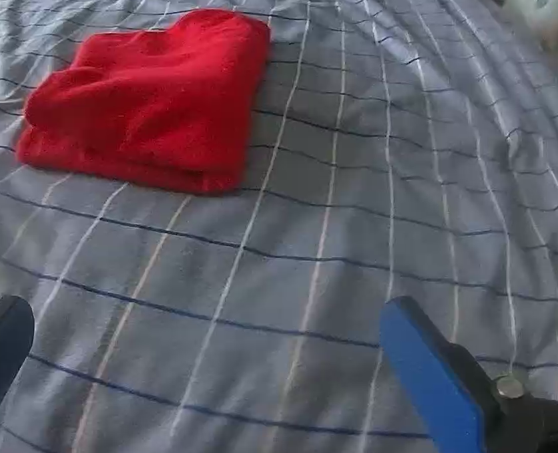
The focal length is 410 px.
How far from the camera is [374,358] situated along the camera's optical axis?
220mm

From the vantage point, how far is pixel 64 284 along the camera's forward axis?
0.222 m

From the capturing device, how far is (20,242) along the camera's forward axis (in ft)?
0.768

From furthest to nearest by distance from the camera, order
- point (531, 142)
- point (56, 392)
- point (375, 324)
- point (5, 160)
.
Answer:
point (531, 142), point (5, 160), point (375, 324), point (56, 392)

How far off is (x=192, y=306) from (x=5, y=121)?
266 millimetres

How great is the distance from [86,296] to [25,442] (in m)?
0.098

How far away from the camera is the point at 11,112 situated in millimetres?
323

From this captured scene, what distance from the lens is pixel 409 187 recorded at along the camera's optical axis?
317mm

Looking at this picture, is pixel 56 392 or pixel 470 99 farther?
pixel 470 99

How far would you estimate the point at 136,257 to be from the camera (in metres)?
0.241

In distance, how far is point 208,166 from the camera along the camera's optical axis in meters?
0.275

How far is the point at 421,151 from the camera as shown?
1.147 ft

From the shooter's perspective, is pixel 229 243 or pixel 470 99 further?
pixel 470 99

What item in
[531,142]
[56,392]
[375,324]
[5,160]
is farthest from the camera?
[531,142]

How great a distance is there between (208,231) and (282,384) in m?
0.109

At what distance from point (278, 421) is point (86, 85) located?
0.269 metres

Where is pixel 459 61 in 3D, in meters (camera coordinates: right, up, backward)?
(0.244, 0.203, -0.467)

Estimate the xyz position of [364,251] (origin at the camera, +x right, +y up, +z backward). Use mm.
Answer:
(57, -17, -267)

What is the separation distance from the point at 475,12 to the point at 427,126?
15.39 inches

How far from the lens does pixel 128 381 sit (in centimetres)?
19.8

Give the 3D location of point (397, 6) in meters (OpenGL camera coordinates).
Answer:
(0.210, 0.349, -0.586)

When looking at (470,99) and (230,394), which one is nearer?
(230,394)

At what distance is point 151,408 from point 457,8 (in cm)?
73.4
